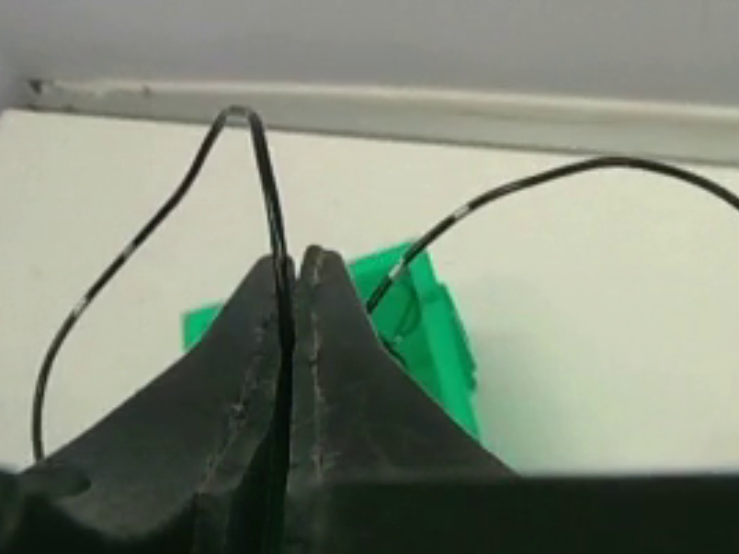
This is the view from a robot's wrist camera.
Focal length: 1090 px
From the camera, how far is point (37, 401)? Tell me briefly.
Approximately 612 millimetres.
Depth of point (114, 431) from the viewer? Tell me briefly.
Depth: 89 millimetres.
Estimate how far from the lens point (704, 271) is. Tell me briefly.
538 millimetres.
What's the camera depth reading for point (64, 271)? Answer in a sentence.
Its depth is about 666 millimetres.
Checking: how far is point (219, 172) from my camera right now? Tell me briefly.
About 679 millimetres.
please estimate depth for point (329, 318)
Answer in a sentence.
The depth is 117 millimetres.
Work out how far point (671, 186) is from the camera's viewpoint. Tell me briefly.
574 millimetres from the camera.
